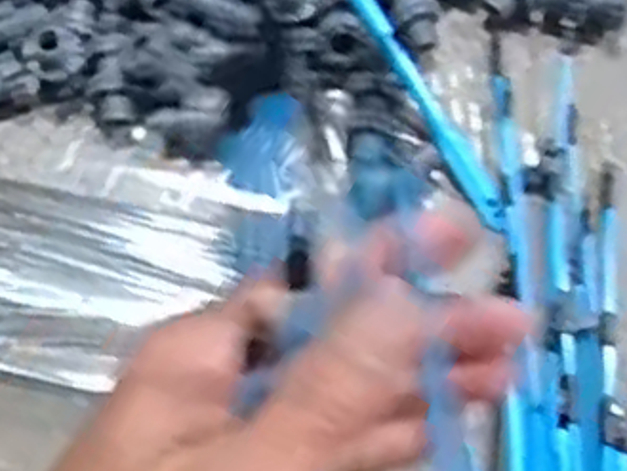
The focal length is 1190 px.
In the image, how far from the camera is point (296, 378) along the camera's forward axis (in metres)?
0.235

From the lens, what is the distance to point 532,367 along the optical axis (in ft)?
1.611

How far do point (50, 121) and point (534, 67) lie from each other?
0.712ft

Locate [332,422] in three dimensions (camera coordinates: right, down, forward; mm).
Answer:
(4, 37, 232)

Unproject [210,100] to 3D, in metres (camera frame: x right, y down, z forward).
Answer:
(-0.045, -0.059, 0.520)

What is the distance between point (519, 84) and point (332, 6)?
0.090 meters

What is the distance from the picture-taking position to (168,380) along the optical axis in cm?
23.5

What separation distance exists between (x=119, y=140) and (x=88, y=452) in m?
0.301

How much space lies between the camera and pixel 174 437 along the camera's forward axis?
0.231m

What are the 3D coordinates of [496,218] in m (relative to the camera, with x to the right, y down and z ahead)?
(0.078, -0.007, 0.511)

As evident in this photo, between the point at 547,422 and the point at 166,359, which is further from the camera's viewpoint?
the point at 547,422

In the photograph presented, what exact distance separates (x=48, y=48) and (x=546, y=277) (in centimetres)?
23.1

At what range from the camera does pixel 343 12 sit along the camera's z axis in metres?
0.520

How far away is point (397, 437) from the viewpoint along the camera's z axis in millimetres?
288

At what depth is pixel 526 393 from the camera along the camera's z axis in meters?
0.485

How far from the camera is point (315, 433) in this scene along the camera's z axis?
23.0cm

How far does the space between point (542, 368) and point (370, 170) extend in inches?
4.37

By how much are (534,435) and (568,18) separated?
0.189 metres

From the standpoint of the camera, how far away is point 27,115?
0.525 m
